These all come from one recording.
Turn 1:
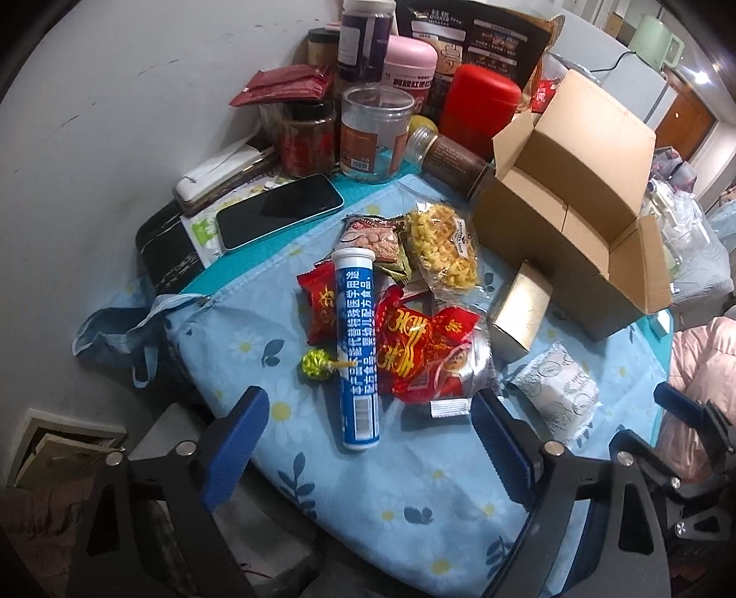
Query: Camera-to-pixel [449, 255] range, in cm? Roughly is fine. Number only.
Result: 24
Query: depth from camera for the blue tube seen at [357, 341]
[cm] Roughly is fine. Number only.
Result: 19
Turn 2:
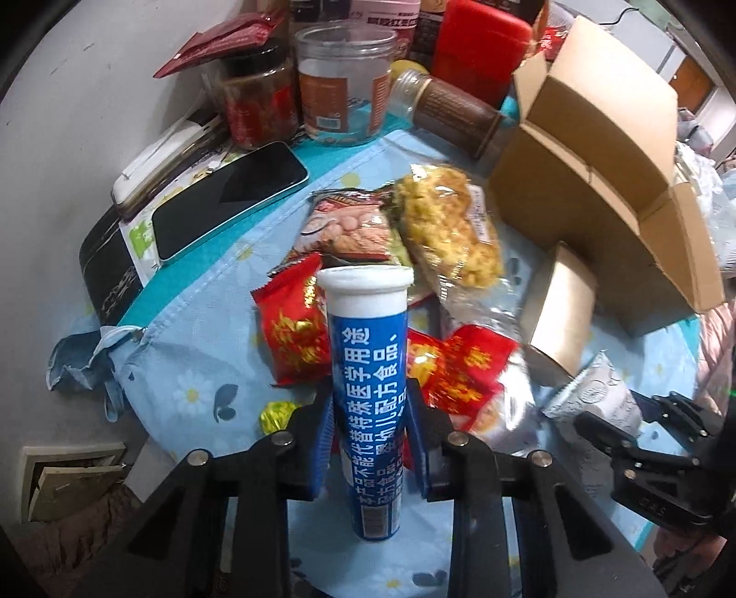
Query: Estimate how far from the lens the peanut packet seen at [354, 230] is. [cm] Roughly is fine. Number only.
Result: 15
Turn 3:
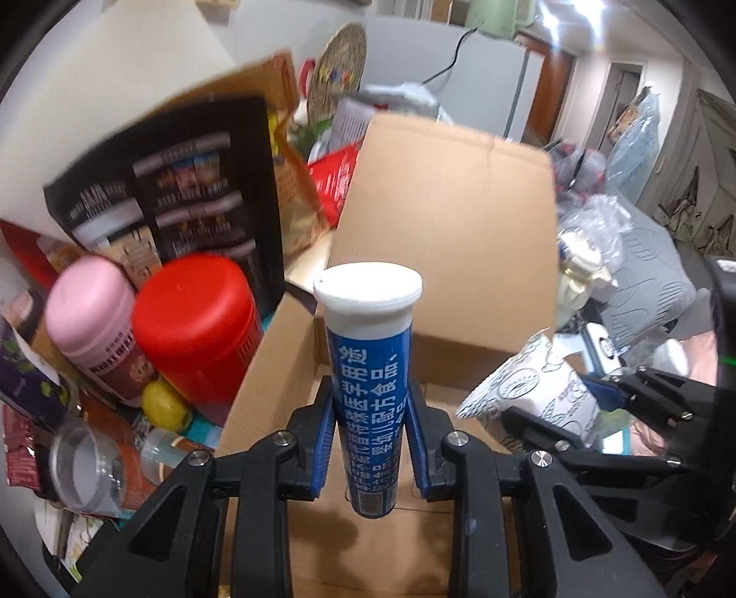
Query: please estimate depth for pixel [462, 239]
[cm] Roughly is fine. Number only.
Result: 25
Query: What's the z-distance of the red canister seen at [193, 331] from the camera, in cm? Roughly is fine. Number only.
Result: 15
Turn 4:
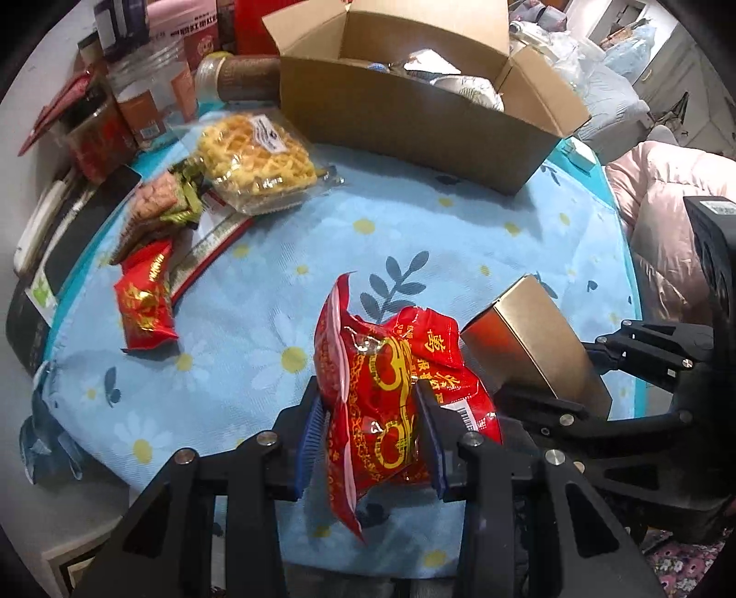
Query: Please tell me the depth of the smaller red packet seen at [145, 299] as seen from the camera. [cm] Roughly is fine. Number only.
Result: 13
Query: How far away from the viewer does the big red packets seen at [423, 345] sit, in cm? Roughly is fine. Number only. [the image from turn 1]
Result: 22
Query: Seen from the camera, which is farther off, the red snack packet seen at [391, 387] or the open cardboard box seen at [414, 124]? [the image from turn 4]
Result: open cardboard box
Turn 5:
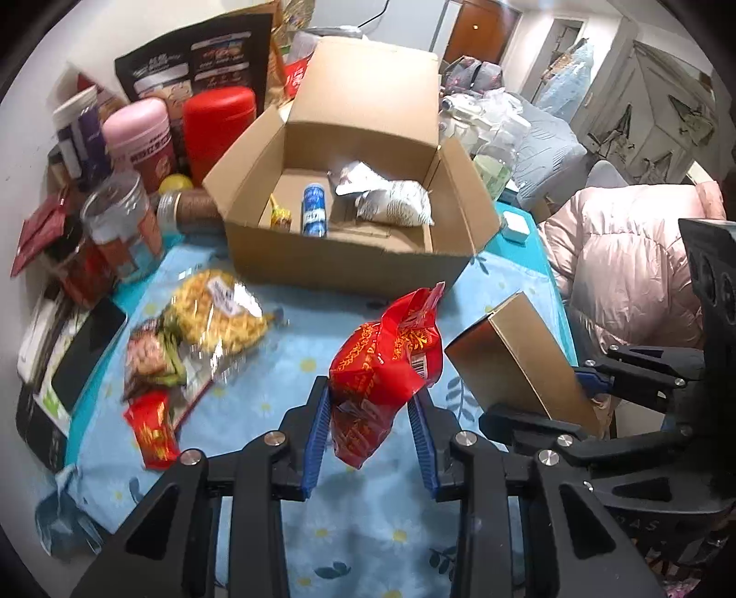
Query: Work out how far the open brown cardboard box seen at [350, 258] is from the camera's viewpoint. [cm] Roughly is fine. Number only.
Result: 25
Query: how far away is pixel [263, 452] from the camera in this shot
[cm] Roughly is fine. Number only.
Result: 7
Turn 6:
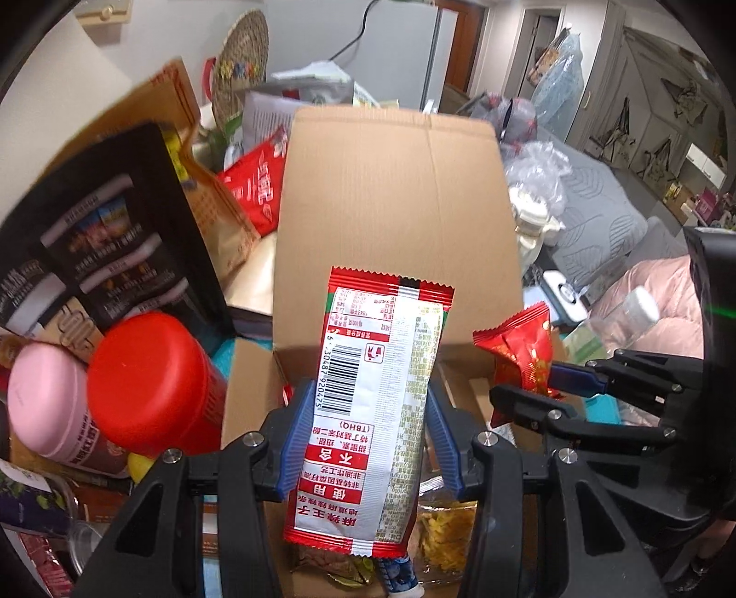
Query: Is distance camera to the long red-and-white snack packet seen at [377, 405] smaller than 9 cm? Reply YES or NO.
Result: NO
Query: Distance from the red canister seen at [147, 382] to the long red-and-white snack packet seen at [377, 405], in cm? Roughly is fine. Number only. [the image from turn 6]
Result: 13
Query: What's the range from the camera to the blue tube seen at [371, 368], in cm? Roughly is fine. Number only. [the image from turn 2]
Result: 9
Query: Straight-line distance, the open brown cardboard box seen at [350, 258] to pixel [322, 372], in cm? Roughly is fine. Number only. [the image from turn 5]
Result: 11
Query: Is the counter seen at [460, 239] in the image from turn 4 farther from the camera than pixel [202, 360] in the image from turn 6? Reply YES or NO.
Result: YES
